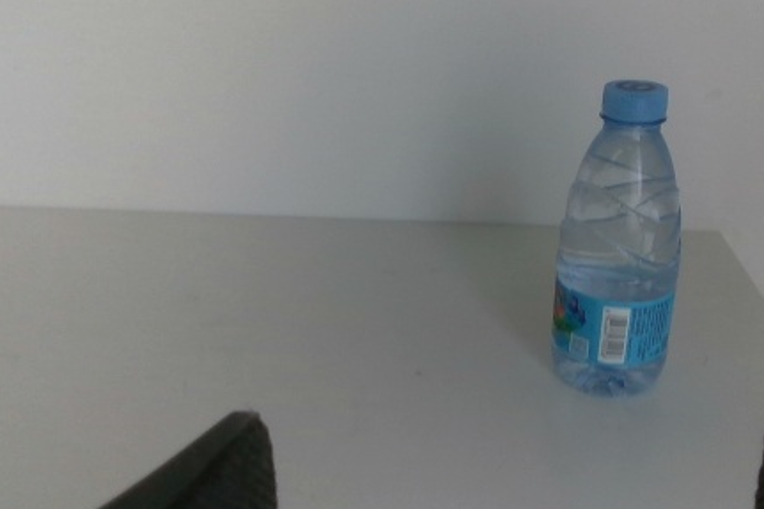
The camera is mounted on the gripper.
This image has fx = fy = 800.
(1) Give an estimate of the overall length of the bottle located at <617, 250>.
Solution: 0.169 m
